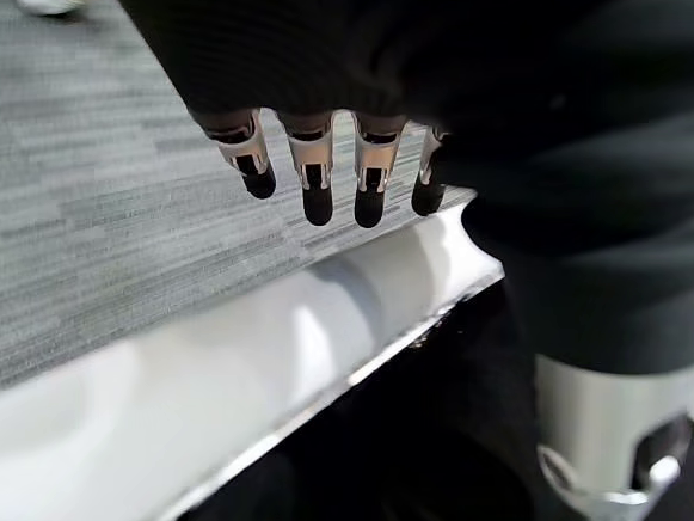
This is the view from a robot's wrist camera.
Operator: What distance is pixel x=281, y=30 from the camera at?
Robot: Roughly 7.0 cm
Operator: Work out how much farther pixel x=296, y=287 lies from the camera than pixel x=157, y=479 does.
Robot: Roughly 3.8 cm
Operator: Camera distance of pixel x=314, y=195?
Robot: Roughly 16.3 cm
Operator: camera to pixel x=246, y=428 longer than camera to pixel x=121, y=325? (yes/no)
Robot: No
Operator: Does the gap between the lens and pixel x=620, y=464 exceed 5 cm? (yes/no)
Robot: Yes
